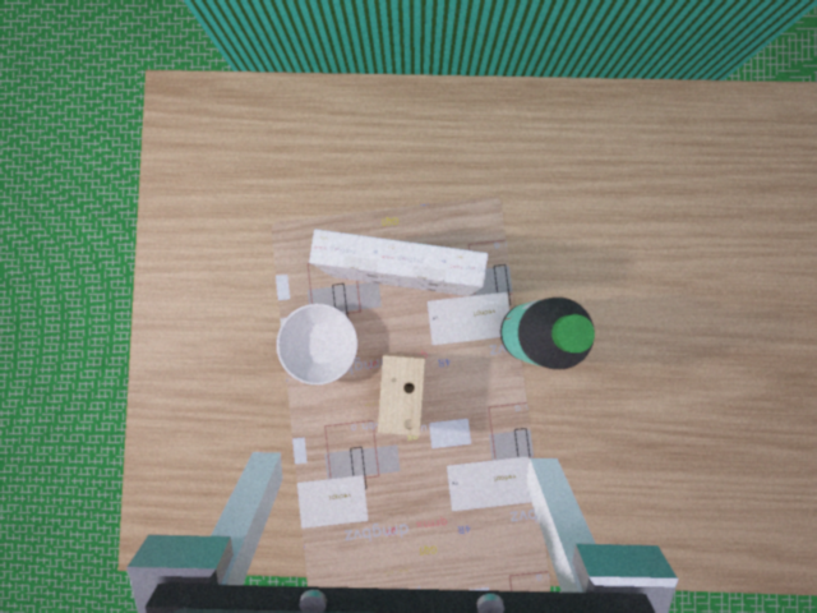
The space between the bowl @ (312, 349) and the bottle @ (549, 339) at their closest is 0.156m.
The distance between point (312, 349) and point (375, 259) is 0.162m.
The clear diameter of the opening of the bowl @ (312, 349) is 0.081m.
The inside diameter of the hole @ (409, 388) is 0.012m.
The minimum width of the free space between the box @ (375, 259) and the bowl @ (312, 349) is 0.033m.
